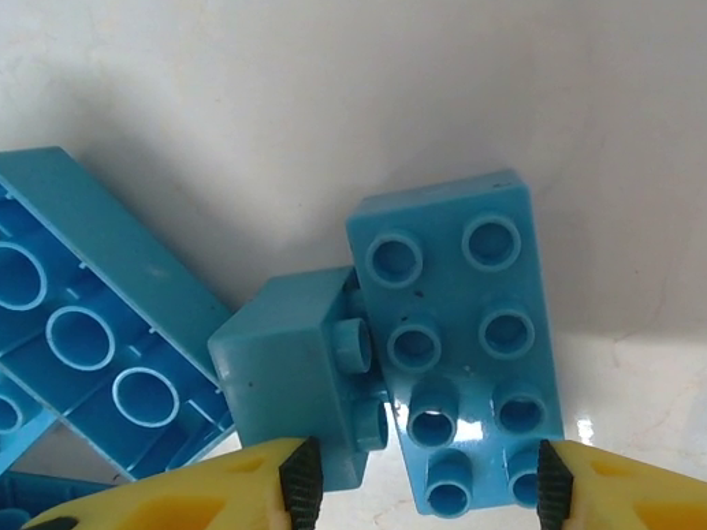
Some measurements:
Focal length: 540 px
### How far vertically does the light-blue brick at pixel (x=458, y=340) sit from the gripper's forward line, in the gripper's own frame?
up by 1.8cm

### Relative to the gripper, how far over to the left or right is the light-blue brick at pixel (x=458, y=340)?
right by 0.5cm

